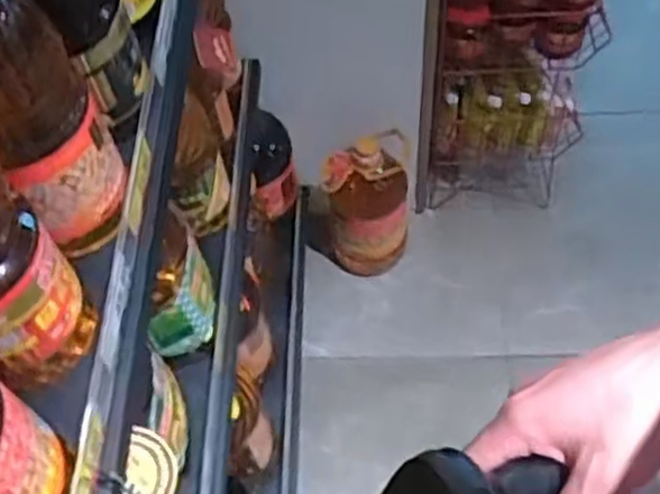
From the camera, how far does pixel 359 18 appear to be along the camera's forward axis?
132.3 centimetres

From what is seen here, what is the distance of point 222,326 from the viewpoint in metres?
1.072

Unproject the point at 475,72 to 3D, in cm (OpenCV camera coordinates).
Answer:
(25.4, -30.5, 140.6)

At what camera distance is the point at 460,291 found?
5.317 ft

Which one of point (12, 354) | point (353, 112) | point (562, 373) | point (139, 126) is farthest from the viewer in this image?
point (353, 112)

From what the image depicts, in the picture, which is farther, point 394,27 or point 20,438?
point 394,27

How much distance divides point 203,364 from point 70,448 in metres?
0.443

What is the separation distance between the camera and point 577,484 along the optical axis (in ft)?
1.270

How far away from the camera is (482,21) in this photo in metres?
1.314

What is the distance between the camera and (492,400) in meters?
1.522

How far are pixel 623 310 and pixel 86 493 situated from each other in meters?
1.303

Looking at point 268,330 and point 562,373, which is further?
point 268,330

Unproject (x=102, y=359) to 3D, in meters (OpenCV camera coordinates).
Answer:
(-0.169, 0.084, 0.609)

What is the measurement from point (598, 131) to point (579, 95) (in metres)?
0.090

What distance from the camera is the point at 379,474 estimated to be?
147.4cm

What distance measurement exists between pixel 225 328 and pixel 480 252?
2.444 ft

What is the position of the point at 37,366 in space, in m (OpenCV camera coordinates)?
(-0.214, 0.087, 0.598)

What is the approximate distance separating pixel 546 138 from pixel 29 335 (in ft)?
3.885

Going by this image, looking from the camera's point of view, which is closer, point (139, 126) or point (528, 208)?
point (139, 126)

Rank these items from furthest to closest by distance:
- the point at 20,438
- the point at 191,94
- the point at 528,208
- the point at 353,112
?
the point at 528,208
the point at 353,112
the point at 191,94
the point at 20,438

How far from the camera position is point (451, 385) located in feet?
5.042

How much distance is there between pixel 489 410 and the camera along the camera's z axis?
1.525m

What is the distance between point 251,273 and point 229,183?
0.674 feet
